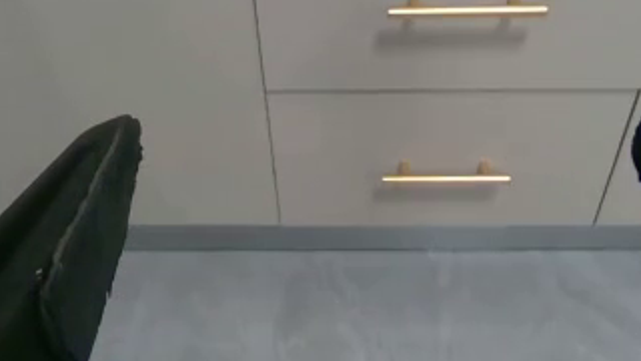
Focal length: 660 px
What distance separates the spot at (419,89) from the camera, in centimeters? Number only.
71.8
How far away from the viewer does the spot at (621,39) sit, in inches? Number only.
26.3
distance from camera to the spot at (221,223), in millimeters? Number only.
899
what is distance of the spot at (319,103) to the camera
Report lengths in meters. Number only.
0.735
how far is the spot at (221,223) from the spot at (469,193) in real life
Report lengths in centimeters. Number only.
33.4
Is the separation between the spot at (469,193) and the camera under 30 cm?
no
